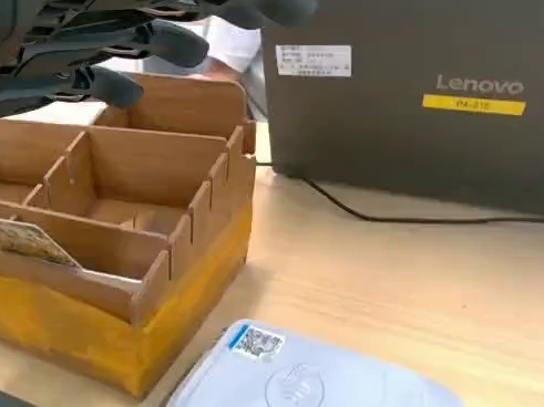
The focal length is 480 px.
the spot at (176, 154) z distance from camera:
30 centimetres
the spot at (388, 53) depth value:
40 centimetres
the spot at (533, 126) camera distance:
41 centimetres
